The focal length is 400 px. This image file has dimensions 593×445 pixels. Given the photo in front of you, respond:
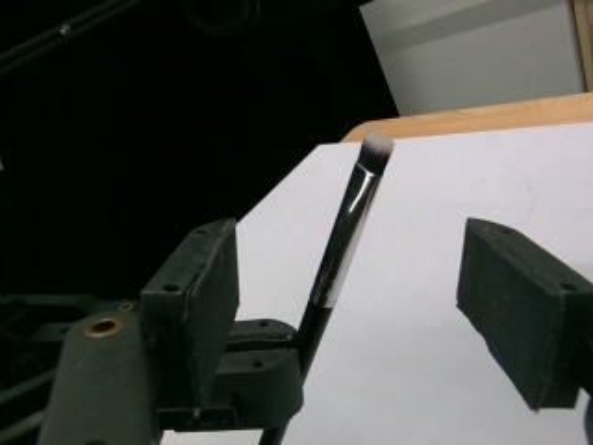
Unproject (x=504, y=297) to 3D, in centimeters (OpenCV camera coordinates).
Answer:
(4.3, 1.5, 8.0)

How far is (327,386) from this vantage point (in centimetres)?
27.7

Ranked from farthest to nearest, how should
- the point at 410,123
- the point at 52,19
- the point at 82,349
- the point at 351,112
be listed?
the point at 351,112, the point at 52,19, the point at 410,123, the point at 82,349

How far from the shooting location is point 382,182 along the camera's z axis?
45.4 centimetres

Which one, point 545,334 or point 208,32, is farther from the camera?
point 208,32

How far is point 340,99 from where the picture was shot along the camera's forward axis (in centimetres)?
156.3

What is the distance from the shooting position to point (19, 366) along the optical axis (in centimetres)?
13.3

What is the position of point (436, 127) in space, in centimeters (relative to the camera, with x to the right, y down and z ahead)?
(19.0, -12.9, 53.5)

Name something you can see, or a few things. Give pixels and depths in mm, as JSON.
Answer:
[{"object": "makeup brush", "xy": [349, 223], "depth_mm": 102}]

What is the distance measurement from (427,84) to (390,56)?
0.19 meters

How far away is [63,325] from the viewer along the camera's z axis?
14.2cm

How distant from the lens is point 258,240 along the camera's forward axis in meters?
0.50

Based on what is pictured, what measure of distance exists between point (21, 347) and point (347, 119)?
157.5 centimetres

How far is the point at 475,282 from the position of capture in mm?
92

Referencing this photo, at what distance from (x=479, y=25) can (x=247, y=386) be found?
155.9cm

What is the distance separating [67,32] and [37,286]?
663mm

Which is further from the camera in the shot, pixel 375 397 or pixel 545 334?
pixel 375 397

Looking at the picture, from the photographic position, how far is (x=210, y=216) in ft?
4.63
